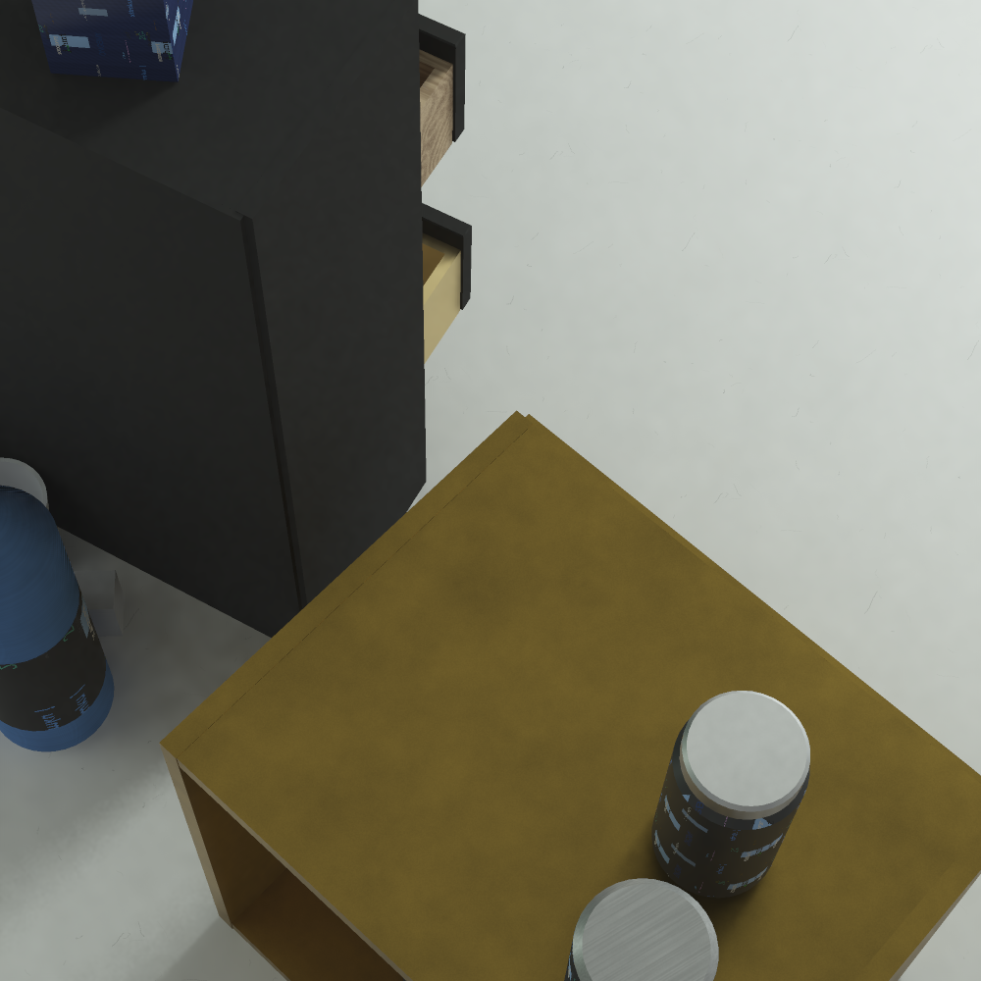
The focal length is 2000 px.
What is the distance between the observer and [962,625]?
57.73 inches

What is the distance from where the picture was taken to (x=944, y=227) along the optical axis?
5.369 ft

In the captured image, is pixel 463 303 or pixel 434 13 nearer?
pixel 463 303

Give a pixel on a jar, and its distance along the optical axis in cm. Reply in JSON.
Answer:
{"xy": [730, 793], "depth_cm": 91.9}

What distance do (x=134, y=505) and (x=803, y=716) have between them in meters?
0.517

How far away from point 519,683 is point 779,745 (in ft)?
0.647

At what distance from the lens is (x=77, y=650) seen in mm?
1310

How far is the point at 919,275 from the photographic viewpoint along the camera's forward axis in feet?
5.293

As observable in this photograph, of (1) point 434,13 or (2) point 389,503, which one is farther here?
(1) point 434,13

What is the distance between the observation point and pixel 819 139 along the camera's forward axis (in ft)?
5.500

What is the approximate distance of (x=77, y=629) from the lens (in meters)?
1.295

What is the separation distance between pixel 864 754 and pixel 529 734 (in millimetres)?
180

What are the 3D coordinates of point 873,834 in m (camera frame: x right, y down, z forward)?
(0.202, 0.181, 1.051)

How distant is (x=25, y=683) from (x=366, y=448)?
0.885 ft

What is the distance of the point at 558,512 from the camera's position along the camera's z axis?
3.734ft

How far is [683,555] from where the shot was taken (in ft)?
3.696

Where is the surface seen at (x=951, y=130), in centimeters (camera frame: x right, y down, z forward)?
(38.8, -30.3, 168.4)

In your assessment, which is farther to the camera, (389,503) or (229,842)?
(389,503)
